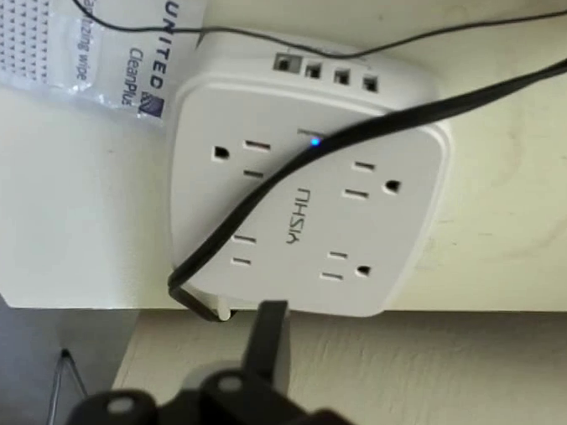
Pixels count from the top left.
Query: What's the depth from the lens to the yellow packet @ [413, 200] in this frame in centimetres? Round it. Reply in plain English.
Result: I don't see the yellow packet anywhere in the frame.
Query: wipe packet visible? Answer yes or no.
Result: Yes
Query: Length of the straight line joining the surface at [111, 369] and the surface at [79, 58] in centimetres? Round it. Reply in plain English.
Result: Roughly 140 centimeters.
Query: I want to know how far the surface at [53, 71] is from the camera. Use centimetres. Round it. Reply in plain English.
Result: Roughly 26 centimeters from the viewpoint.
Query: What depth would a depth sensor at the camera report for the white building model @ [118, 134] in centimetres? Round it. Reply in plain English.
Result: I can't see the white building model here.
